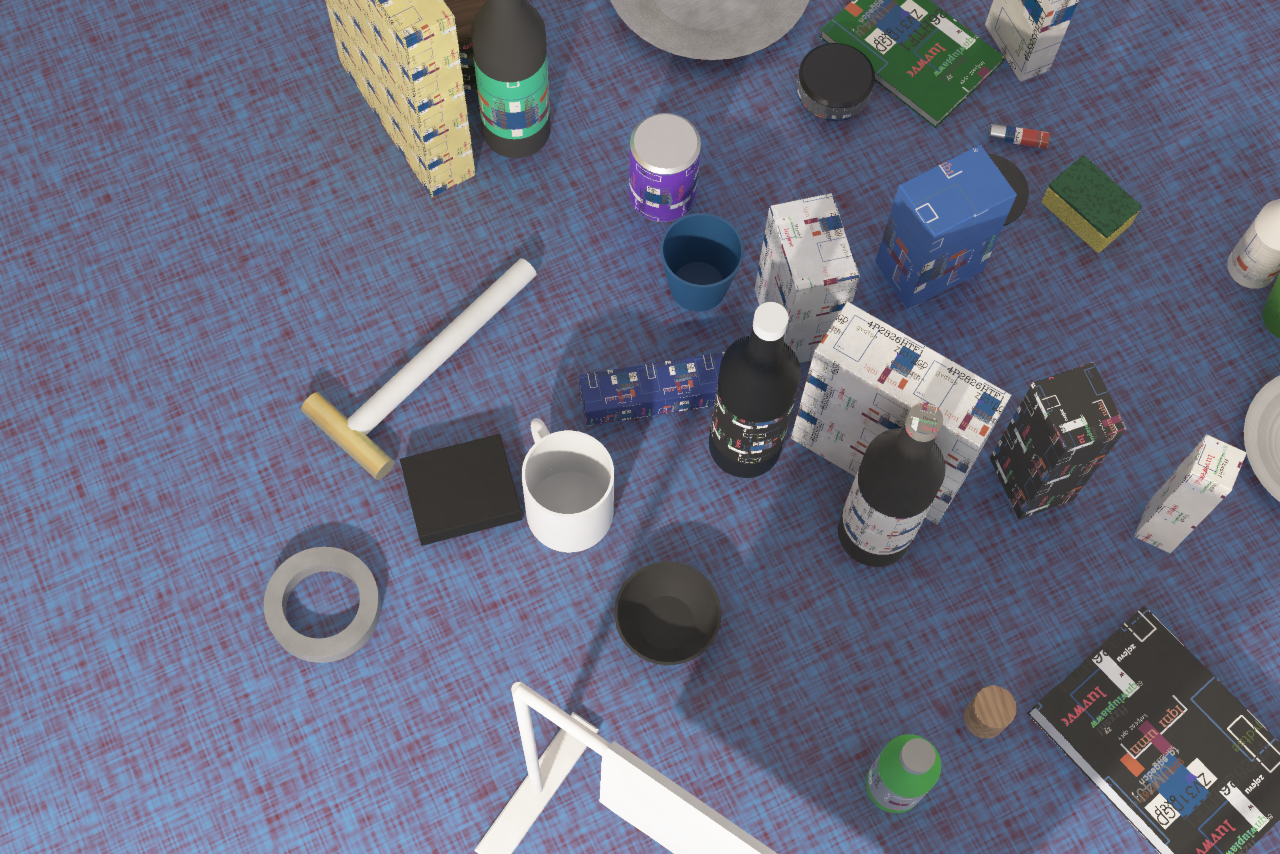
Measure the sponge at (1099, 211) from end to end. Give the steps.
Real span ≈ 9.2 cm
Opposite edges: (1059, 175), (1122, 231)
Apparent span = sqrt((1122 - 1059)^2 + (231 - 175)^2) = 84 px
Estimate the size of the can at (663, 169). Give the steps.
Real span ≈ 12.1 cm
Opposite edges: (661, 221), (666, 113)
Apparent span = sqrt((666 - 661)^2 + (221 - 113)^2) = 108 px
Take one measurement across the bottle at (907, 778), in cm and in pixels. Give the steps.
Real span ≈ 5.4 cm
Opposite edges: (881, 752), (924, 795)
Apparent span = sqrt((924 - 881)^2 + (795 - 752)^2) = 61 px
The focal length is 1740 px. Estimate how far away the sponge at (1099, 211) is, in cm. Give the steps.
Distance = focal length * real span / apparent span = 1740 * 9.2 / 84 = 190.6 cm
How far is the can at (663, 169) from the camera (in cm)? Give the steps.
Distance = focal length * real span / apparent span = 1740 * 12.1 / 108 = 194.9 cm
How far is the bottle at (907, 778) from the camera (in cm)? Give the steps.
Distance = focal length * real span / apparent span = 1740 * 5.4 / 61 = 154.0 cm
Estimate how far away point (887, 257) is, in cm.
185.3
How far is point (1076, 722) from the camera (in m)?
1.674
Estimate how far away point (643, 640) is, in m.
1.721
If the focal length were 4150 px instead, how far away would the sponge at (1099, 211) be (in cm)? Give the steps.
Distance = focal length * real span / apparent span = 4150 * 9.2 / 84 = 454.5 cm
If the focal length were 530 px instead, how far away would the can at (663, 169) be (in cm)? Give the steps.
Distance = focal length * real span / apparent span = 530 * 12.1 / 108 = 59.4 cm
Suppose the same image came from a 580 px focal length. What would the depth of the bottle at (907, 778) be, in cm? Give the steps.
Distance = focal length * real span / apparent span = 580 * 5.4 / 61 = 51.3 cm
